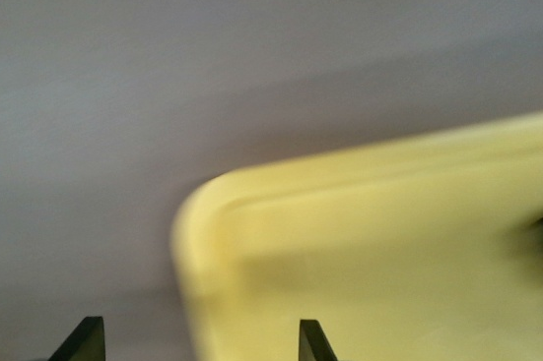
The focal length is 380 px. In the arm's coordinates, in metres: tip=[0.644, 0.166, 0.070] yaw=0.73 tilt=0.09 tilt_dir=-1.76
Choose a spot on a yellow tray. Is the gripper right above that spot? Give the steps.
Yellow tray: at (401, 242)
Where the gripper would land: (217, 281)
Error right in the picture ≈ 0.109 m
Error up in the picture ≈ 0.018 m
Picture right, in the arm's axes = (cos(yaw), sin(yaw)) = (cos(0.73), sin(0.73)) = (0.745, 0.667)
Picture up, in the arm's axes = (-sin(yaw), cos(yaw)) = (-0.667, 0.745)
Move = error right × picture right + error up × picture up = 0.109 × (0.745, 0.667) + 0.018 × (-0.667, 0.745) = (0.069, 0.086) m
Goal = tip + move = (0.644, 0.166) + (0.069, 0.086) = (0.713, 0.252) m
Distance to move = √(0.069² + 0.086²) = 0.110 m
Lined up (within 0.02 m)? 0.110 ≥ 0.02, so no
